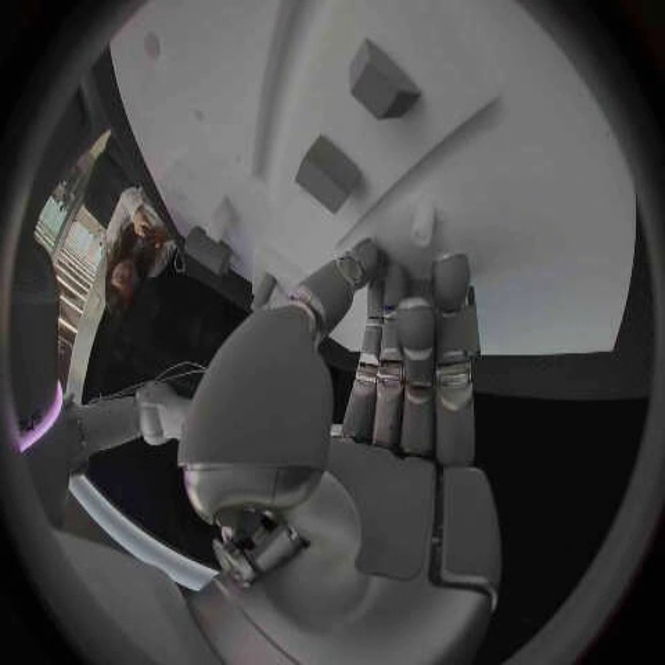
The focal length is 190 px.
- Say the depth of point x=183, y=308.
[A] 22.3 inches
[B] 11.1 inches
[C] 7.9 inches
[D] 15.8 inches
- A
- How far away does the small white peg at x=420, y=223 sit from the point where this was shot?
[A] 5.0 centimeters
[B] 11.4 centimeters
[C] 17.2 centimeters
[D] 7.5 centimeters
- D
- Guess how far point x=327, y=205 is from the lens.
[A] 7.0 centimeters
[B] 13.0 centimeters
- A
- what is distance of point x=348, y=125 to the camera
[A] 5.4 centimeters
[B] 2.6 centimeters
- A
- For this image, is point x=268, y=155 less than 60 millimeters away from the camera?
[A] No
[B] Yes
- A
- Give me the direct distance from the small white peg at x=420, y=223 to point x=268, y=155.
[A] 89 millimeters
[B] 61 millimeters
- A
